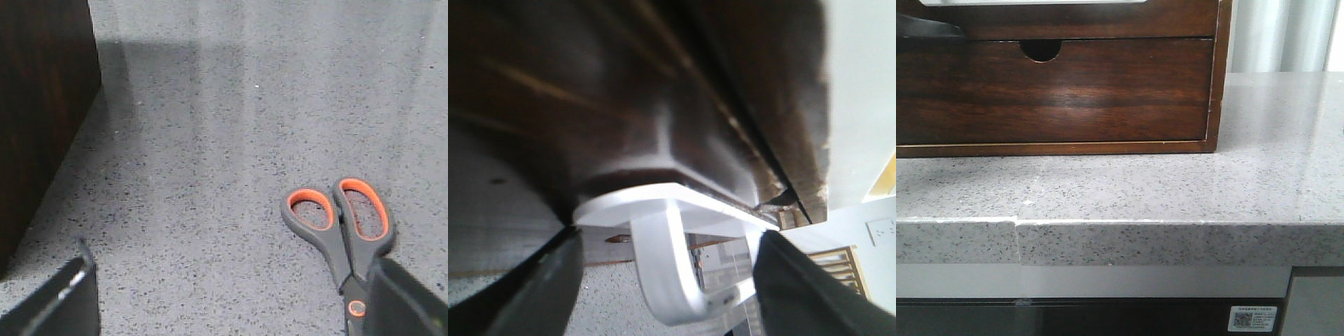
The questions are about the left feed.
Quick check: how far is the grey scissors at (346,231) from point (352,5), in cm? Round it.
41 centimetres
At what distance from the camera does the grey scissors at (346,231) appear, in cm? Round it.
37 centimetres
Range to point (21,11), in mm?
344 millimetres
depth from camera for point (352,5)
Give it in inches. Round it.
27 inches
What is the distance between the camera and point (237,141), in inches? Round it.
18 inches
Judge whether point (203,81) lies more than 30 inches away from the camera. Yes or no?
no
